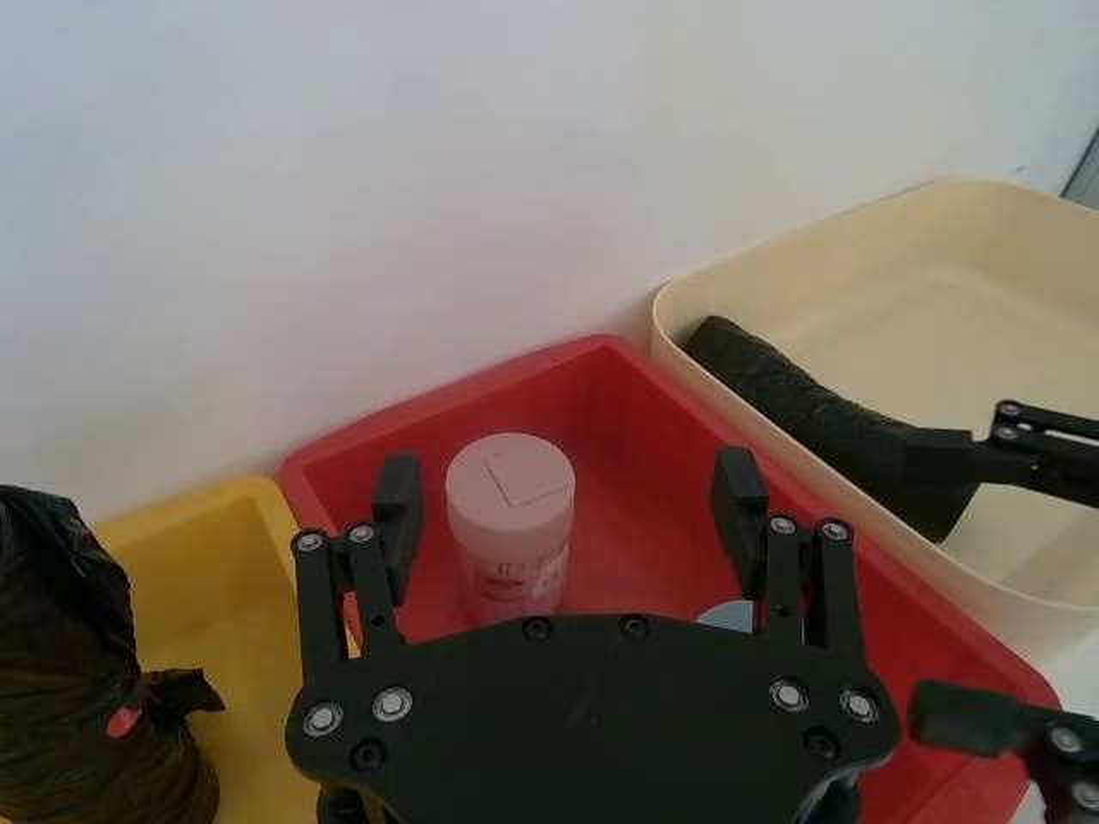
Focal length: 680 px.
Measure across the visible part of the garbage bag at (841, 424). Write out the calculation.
Real size ~ 17.3 cm
Endpoints: (704, 321), (961, 513)
Apparent size = sqrt((961 - 704)**2 + (513 - 321)**2) = 321 px
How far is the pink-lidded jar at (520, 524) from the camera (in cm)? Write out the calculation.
Real size ~ 4.5 cm
Endpoints: (454, 534), (571, 517)
Apparent size = sqrt((571 - 454)**2 + (534 - 517)**2) = 118 px
Depth = focal length * real size / apparent size = 680 * 4.5 / 118 = 25.9 cm
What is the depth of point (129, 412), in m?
0.24
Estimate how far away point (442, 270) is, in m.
0.29
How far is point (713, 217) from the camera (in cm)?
39.0
